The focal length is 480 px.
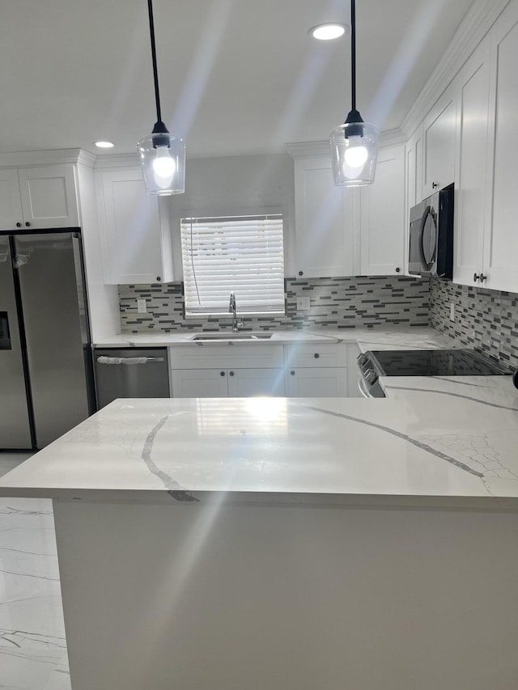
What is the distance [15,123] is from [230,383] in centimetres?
213

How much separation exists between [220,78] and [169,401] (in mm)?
1568

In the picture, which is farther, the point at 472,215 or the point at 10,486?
the point at 472,215

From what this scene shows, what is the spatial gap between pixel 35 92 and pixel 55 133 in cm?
71

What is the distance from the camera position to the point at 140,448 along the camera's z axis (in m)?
1.34

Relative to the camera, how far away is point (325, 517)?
1177 mm

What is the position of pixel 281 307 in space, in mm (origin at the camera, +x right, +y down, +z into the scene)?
(188, -315, 4090)

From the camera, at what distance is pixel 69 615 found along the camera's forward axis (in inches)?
50.9

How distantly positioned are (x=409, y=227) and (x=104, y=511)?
2.70 m

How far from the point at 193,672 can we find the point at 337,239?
9.82 feet

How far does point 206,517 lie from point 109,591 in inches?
13.4

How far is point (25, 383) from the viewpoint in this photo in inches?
146

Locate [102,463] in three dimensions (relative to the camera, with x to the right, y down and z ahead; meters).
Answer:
(-0.41, 0.31, 1.26)

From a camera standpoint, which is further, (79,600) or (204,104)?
(204,104)

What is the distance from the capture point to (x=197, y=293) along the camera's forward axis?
4129 mm

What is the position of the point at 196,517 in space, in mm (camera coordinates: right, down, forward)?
(-158, 435, 1219)

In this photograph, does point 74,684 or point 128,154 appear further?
point 128,154

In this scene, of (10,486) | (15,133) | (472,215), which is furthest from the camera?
(15,133)

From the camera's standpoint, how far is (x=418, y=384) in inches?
77.9

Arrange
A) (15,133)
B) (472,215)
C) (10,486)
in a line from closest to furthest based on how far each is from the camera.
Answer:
1. (10,486)
2. (472,215)
3. (15,133)

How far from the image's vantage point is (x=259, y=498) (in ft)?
3.51

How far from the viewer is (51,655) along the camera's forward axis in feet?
6.06

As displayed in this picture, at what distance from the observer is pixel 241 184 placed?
3949mm
